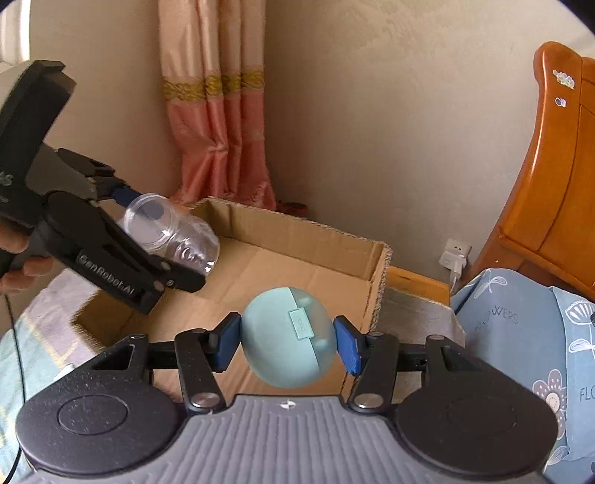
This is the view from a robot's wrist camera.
Based on the photo, is the round pale-green case @ (286, 337) narrow enough to grip with fingers that open to 2 centimeters? True or false? false
In the wrist camera image, which vertical direction is the round pale-green case @ (286, 337) from the box @ (290, 242)? Reply with down or up. down
Quick one: is the round pale-green case @ (286, 337) farther from the lens than the box @ (290, 242), or closer? closer
